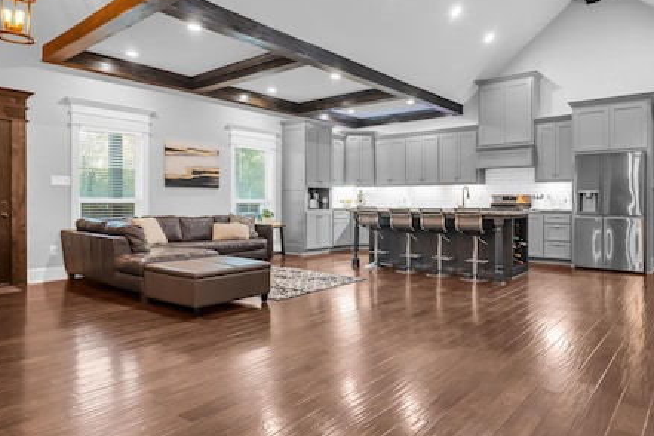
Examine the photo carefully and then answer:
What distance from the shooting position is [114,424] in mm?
2189

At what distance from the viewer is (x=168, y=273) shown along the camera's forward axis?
4.40 meters

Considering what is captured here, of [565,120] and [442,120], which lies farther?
[442,120]

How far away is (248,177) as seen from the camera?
8.90 meters

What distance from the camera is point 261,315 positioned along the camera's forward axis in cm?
425

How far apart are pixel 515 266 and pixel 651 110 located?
316 centimetres

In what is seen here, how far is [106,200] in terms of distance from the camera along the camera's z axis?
678cm

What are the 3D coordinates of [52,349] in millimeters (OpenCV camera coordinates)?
(-1930, 925, 3335)

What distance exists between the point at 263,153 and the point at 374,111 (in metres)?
2.70

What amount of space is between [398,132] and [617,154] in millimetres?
4514

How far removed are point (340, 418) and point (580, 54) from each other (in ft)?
25.9

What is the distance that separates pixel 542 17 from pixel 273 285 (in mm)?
6417

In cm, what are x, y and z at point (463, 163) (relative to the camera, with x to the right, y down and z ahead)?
(272, -108, 896)

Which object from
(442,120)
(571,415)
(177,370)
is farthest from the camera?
(442,120)

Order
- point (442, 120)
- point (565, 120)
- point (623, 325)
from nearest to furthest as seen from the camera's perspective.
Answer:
point (623, 325) → point (565, 120) → point (442, 120)

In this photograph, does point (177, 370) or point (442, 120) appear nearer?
point (177, 370)

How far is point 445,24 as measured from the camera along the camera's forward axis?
6836mm

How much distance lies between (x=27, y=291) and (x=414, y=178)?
7037 millimetres

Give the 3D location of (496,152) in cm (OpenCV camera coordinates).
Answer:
(318, -124, 845)

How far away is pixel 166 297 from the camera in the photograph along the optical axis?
443 cm

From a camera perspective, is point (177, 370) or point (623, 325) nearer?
point (177, 370)

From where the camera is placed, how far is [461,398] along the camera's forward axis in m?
2.42

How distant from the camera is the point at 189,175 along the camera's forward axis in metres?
7.73
